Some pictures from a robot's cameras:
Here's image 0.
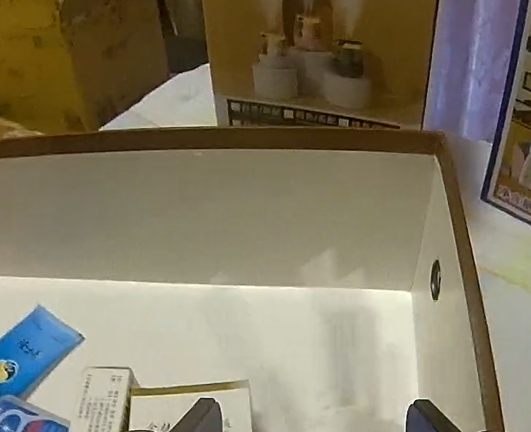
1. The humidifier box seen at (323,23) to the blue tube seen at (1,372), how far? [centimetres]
Approx. 27.1 cm
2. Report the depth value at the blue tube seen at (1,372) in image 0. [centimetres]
Approx. 29.1 cm
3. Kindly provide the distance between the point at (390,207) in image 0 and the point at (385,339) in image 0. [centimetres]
Approx. 7.8 cm
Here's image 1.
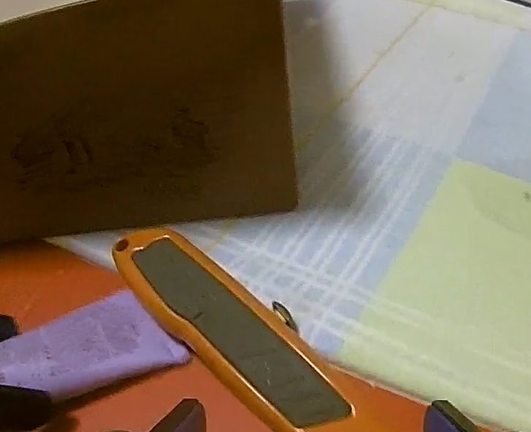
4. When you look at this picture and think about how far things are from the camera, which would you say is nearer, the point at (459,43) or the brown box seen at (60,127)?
The brown box seen at (60,127)
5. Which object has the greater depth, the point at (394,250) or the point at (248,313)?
The point at (394,250)
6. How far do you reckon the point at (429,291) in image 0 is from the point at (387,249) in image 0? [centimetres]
Approx. 4.1 cm
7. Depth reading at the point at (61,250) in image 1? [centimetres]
Approx. 26.4 cm
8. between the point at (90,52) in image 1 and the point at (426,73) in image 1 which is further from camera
The point at (426,73) in image 1
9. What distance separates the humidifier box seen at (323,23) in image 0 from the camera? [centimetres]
Approx. 28.0 cm
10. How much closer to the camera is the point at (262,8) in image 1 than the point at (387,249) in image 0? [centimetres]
11.8 cm
